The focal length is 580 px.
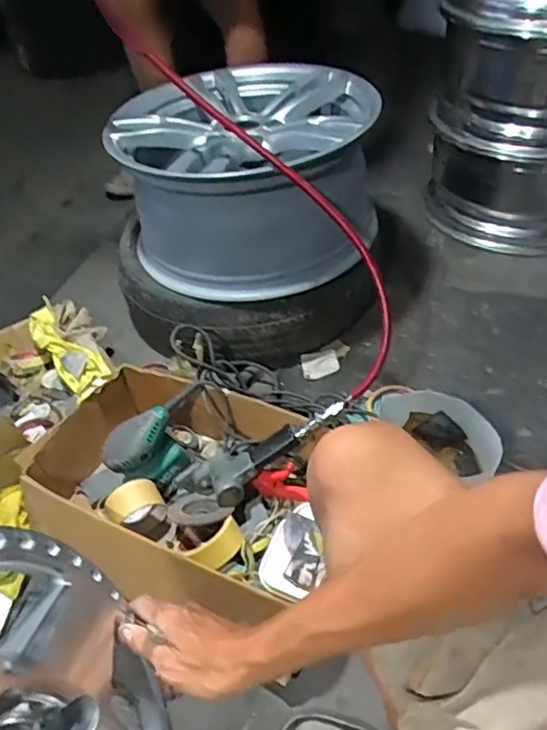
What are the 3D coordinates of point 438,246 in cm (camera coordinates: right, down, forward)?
(40.3, -28.8, 141.9)

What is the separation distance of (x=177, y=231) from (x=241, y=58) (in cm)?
59.3

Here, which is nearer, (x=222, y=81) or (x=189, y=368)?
(x=189, y=368)

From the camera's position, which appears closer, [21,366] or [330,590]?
[330,590]

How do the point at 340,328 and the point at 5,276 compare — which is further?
the point at 5,276

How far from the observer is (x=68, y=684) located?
0.429 m

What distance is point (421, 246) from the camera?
56.95 inches

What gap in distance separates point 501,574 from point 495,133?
1.102 metres

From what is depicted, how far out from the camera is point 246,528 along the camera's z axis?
0.876 m

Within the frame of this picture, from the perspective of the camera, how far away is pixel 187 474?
0.918m

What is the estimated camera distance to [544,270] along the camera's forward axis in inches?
48.60

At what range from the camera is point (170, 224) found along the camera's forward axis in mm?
1044

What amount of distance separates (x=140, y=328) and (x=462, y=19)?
0.943m

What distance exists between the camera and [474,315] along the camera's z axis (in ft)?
3.936

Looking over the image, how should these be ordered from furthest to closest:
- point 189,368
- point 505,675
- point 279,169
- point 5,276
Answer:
point 5,276, point 189,368, point 279,169, point 505,675

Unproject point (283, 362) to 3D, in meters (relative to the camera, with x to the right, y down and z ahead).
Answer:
(0.022, -0.005, 1.211)

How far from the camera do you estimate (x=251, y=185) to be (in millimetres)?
885

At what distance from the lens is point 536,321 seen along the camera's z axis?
116.7cm

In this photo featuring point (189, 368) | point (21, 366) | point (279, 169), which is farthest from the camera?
point (21, 366)

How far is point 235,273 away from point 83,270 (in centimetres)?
67.6

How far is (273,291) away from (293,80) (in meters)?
0.472

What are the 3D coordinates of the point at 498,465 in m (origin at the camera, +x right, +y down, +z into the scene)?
(0.318, 0.141, 0.823)

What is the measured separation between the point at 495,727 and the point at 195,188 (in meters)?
0.807
